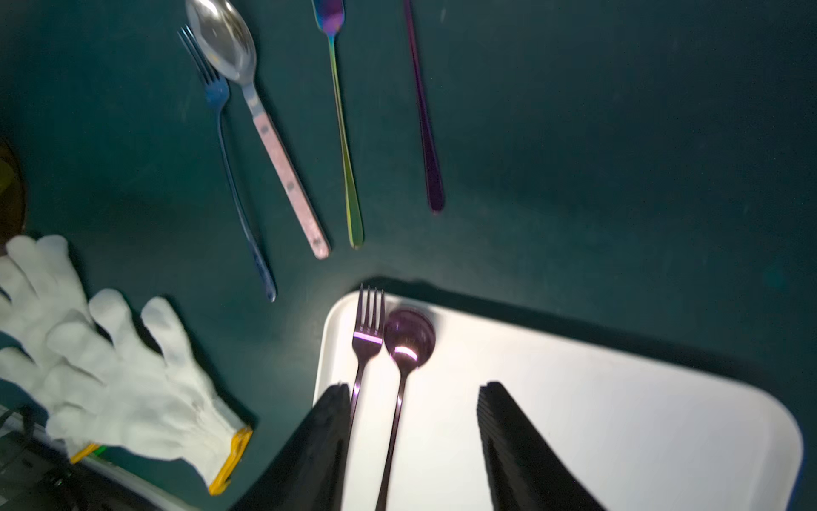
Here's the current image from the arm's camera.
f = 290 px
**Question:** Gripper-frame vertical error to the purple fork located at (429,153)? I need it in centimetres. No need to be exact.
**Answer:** up by 5

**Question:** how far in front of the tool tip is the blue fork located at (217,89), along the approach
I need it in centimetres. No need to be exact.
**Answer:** 21

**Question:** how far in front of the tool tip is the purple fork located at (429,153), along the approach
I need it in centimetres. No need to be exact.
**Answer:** 16

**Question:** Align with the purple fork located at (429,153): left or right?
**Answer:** right

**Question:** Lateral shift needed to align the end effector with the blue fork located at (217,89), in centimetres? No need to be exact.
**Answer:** left by 17

